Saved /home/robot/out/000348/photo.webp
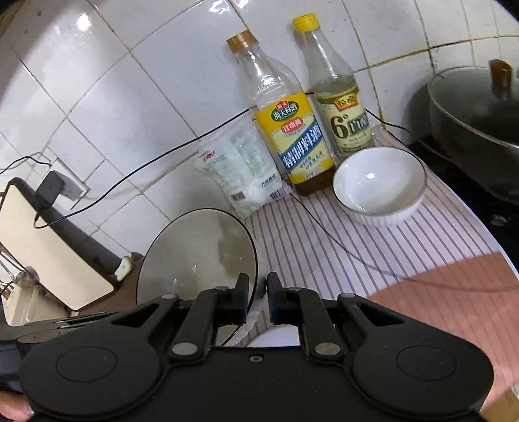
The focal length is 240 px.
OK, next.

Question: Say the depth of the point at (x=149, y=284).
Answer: 18.4 centimeters

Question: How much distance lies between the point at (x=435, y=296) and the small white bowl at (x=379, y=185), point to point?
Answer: 16.4 centimeters

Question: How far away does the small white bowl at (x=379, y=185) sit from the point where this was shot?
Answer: 29.1 centimeters

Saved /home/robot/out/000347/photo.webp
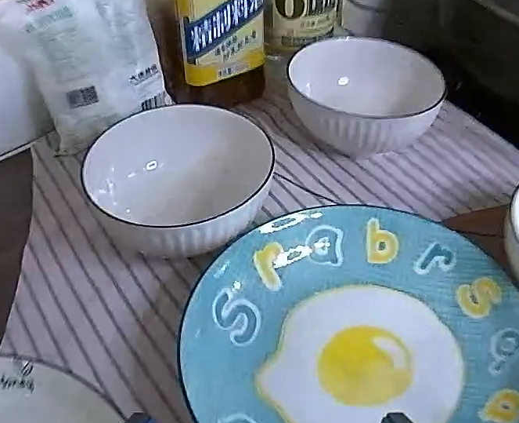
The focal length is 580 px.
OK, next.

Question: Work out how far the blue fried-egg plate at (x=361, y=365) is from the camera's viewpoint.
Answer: 30.8 centimeters

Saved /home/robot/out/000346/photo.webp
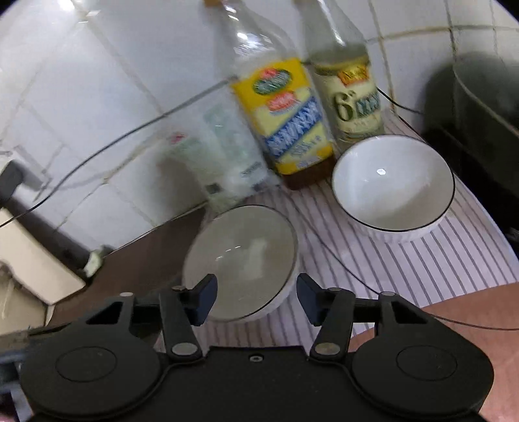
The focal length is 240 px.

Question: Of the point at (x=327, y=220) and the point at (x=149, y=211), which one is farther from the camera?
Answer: the point at (x=149, y=211)

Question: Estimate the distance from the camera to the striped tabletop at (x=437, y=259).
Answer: 17.7 centimeters

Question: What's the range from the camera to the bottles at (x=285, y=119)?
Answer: 22.6 centimeters

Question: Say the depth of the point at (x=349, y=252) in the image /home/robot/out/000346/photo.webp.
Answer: 22.7 centimeters

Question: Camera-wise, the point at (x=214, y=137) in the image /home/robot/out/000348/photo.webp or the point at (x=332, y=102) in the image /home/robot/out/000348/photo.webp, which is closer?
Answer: the point at (x=332, y=102) in the image /home/robot/out/000348/photo.webp

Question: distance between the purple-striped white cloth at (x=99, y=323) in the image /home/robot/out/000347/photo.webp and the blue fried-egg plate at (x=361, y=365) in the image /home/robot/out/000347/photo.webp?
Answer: 15.7 centimeters

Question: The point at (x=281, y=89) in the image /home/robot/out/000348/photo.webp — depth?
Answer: 26.5 centimeters

